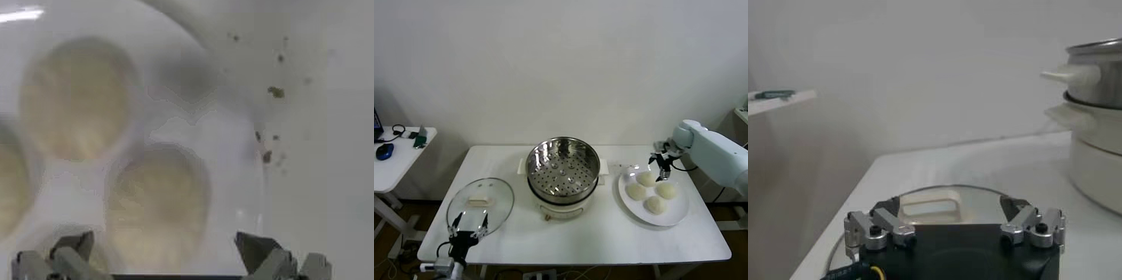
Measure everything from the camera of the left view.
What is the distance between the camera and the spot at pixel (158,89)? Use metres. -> ~0.297 metres.
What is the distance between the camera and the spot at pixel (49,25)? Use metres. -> ~0.269 metres.
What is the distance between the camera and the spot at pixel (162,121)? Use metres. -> ~0.300 metres.
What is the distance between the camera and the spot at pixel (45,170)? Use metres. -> ~0.277 metres.
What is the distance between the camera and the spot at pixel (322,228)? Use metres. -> ~0.351 metres.
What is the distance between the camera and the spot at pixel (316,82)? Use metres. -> ~0.347 metres.
